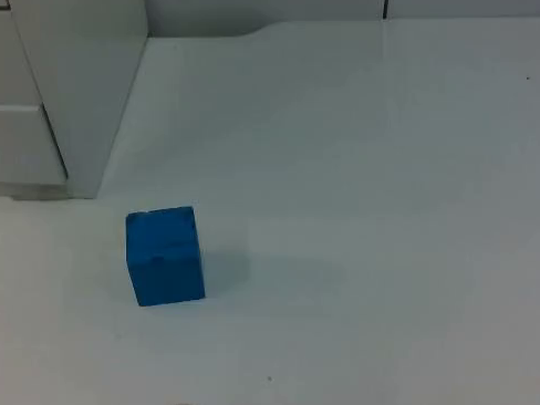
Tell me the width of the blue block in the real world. Roughly 48 millimetres.
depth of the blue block 457 millimetres from the camera.
